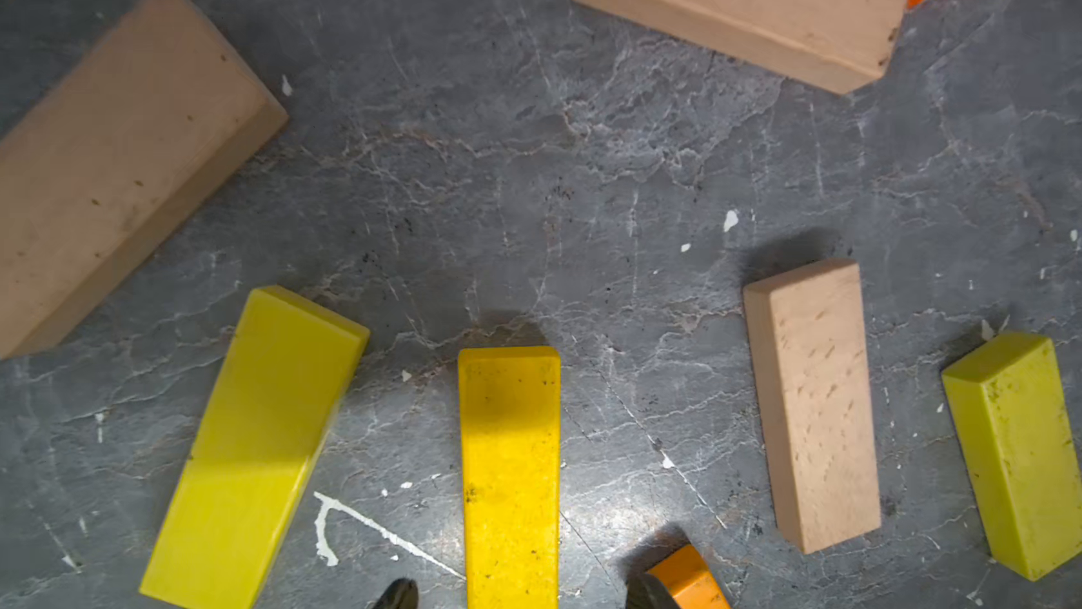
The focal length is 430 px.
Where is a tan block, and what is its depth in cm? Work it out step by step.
Location: (802, 309)
Opposite edges: (798, 268), (839, 542)
Apparent span = √((839 - 798)² + (542 - 268)²) = 277 px
True span ≈ 8.9 cm
Depth = focal length · true span / apparent span = 430 · 8.9 / 277 = 13.8 cm
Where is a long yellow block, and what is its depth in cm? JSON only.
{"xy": [1004, 384], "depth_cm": 14.5}
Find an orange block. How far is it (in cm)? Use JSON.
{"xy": [686, 575], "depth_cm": 14.5}
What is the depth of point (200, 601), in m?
0.124
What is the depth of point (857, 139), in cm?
13.5
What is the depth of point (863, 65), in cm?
11.7
